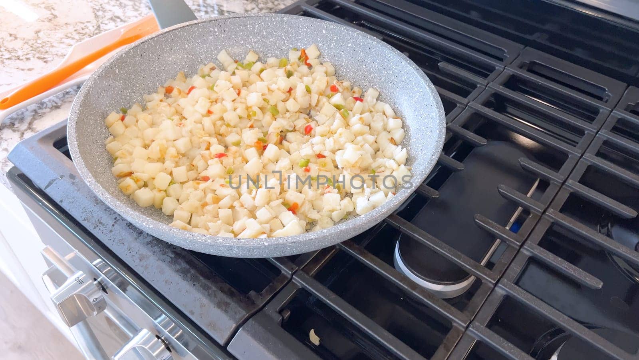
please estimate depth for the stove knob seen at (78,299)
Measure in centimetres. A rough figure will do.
46 cm
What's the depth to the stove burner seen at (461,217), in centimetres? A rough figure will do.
45 cm
